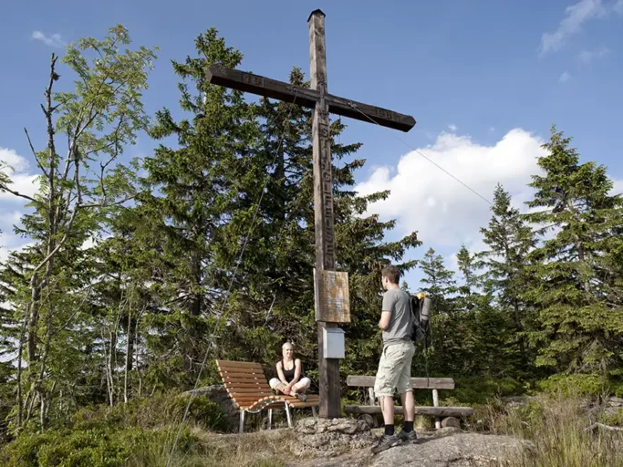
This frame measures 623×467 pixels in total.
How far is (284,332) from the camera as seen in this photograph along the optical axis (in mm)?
11653

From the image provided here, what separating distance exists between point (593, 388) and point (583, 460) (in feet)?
39.1

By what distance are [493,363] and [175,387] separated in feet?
49.4

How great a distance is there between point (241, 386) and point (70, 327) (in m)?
2.90

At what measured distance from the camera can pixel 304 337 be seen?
11.1m

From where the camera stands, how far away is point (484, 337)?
20213mm

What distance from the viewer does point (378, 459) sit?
4.32m

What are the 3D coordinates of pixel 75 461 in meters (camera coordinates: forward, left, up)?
(4.25, 2.19, -2.12)

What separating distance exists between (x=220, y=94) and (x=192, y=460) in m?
10.6

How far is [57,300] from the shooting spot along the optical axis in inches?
263

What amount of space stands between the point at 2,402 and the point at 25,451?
784cm

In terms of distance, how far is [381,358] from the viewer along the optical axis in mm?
4903

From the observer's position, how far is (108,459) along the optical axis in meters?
4.22

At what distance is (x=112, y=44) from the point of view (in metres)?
7.53

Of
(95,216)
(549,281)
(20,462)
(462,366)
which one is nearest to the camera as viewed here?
(20,462)

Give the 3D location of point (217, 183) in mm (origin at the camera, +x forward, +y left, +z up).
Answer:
(12776, 2635, 1396)

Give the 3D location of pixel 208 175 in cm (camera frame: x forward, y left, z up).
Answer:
(1234, 279, 157)

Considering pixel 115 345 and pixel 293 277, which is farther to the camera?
pixel 293 277

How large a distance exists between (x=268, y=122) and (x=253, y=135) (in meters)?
2.33

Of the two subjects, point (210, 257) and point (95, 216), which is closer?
point (95, 216)

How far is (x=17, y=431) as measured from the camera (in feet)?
20.1

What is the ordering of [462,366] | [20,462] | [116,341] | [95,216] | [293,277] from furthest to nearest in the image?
[462,366], [293,277], [116,341], [95,216], [20,462]

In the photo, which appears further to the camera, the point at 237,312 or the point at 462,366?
the point at 462,366
